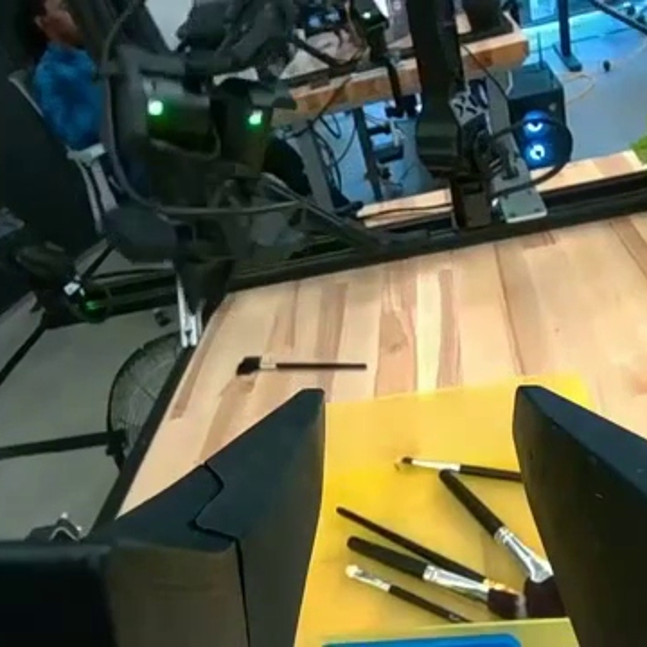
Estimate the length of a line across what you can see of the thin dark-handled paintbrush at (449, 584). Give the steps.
True span: about 13.0 cm
Endpoints: (350, 549), (525, 611)
Span in pixels = sqrt((525 - 350)^2 + (611 - 549)^2) = 186 px
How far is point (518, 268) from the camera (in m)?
0.679
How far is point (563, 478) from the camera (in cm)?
9.1
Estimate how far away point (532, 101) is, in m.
2.258
